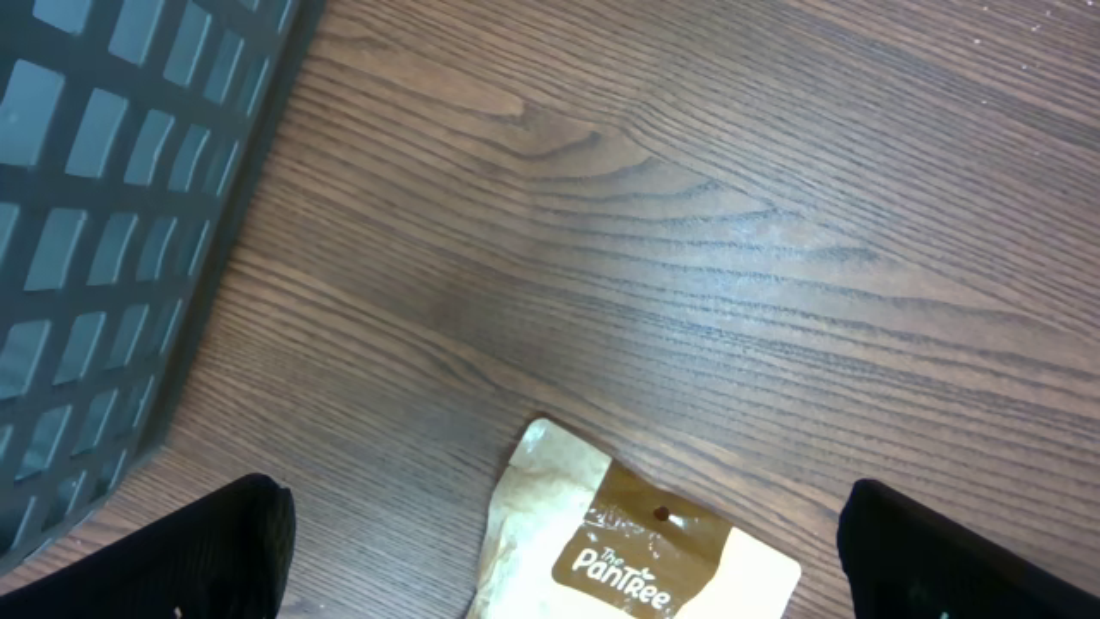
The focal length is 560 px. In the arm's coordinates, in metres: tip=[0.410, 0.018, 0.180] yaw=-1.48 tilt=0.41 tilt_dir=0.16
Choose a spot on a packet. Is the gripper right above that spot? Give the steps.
Packet: pixel (605, 549)
Spot straight below the gripper: (563, 362)
Error right in the picture ≈ 0.021 m
Error up in the picture ≈ -0.085 m
Picture right, in the arm's axes = (cos(yaw), sin(yaw)) = (cos(-1.48), sin(-1.48)) = (0.091, -0.996)
Picture up, in the arm's axes = (-sin(yaw), cos(yaw)) = (0.996, 0.091)
Move = error right × picture right + error up × picture up = 0.021 × (0.091, -0.996) + (-0.085) × (0.996, 0.091) = (-0.083, -0.029) m
Target = tip + move = (0.410, 0.018) + (-0.083, -0.029) = (0.327, -0.011) m
Distance to move = √((-0.083)² + (-0.029)²) = 0.088 m
Lined up (within 0.02 m)? 0.088 ≥ 0.02, so no
